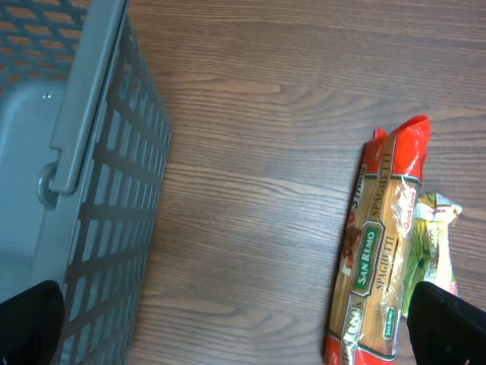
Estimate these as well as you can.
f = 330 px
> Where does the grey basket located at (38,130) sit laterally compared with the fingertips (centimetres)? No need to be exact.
left by 26
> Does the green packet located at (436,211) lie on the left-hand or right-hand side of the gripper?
right
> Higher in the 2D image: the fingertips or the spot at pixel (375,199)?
the spot at pixel (375,199)
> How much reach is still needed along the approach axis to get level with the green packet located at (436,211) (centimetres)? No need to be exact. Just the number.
23
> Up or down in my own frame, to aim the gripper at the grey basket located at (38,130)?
down
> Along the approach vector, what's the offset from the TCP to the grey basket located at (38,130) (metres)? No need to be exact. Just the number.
0.36
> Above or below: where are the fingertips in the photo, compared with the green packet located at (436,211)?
below
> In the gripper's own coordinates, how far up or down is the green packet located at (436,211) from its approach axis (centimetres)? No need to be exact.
down by 11
